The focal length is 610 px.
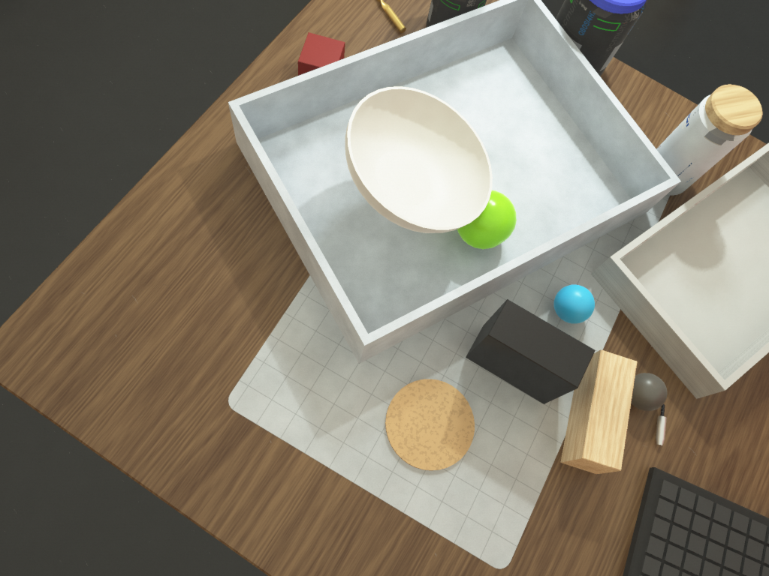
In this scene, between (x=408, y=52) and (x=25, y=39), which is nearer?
(x=408, y=52)

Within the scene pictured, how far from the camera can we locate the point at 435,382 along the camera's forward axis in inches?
25.04

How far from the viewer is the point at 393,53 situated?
2.308 ft

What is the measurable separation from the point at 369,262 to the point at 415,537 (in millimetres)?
288

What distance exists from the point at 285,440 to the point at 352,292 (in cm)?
17.0

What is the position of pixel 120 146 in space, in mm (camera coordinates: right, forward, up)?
(-672, 1548, 360)

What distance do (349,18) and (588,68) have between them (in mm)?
311

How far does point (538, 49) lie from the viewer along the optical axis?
0.772 m

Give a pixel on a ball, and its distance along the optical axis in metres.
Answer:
(648, 392), 0.623 metres

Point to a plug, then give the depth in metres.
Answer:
[661,427], 0.642 metres

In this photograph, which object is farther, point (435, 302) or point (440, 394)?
point (440, 394)

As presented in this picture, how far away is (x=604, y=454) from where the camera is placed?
22.75 inches

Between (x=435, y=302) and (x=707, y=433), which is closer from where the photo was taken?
(x=435, y=302)

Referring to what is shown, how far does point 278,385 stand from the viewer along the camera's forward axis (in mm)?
621

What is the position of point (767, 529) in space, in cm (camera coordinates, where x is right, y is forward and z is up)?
(38.5, 61.1, -24.3)

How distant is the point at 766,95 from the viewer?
1844 millimetres

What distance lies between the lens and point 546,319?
0.679 meters

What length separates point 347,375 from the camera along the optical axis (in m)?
0.633

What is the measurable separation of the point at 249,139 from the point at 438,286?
0.837 feet
